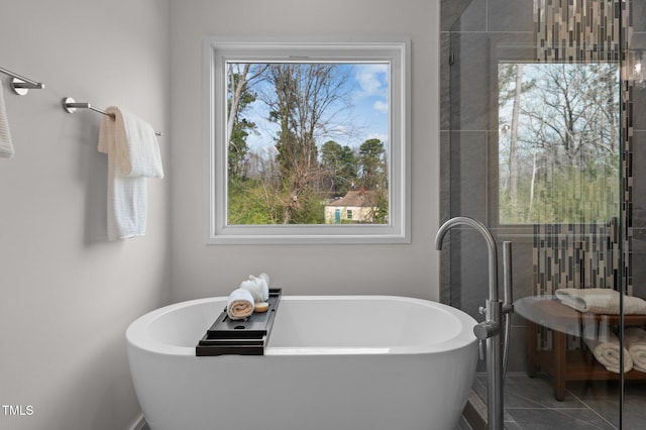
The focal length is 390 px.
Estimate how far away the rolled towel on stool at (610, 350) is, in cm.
118.9
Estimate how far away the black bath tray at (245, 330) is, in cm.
148.1
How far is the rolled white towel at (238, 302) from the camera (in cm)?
179.3
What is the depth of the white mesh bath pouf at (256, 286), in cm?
201.8
